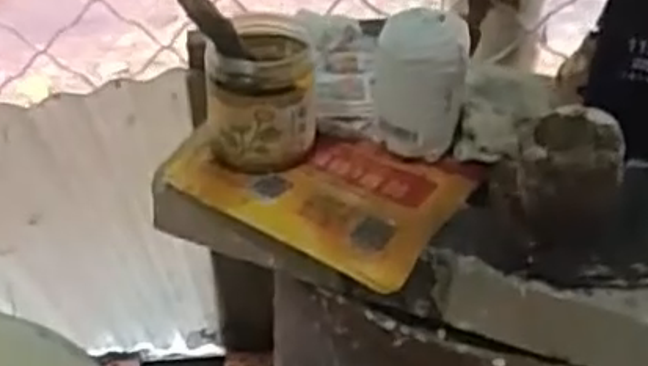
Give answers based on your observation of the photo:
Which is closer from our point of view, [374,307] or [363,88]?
[374,307]

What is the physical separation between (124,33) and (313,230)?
2330 millimetres

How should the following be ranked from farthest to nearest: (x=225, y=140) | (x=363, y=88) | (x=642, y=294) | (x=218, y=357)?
(x=218, y=357) → (x=363, y=88) → (x=225, y=140) → (x=642, y=294)

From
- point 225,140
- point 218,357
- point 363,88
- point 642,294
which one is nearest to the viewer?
point 642,294

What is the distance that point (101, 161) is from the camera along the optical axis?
104.2 centimetres

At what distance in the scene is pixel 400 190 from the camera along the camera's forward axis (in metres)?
0.72

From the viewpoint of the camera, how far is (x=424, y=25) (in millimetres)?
692

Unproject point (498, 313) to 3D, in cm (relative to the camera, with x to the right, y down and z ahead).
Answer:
(12.1, 9.1, 65.9)

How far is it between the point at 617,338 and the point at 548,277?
6.0 centimetres

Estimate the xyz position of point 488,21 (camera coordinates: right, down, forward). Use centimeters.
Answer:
(25.7, -25.2, 148.4)

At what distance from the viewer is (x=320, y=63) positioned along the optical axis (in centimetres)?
83.5

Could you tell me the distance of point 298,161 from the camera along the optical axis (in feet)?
2.40

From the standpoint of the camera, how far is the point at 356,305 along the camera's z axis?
2.292 ft

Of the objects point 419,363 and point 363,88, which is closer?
point 419,363

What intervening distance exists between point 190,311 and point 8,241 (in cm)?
46.1

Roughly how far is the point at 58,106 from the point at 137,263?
452 mm

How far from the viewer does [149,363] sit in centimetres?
172.1

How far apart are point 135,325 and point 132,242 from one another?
1.423 ft

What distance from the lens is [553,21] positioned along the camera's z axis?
150.4 cm

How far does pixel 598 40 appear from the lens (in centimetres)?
76.0

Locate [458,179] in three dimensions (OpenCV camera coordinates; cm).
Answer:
(10.4, -0.2, 73.0)

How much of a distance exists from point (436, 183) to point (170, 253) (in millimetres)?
652

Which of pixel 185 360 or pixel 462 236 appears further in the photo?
pixel 185 360
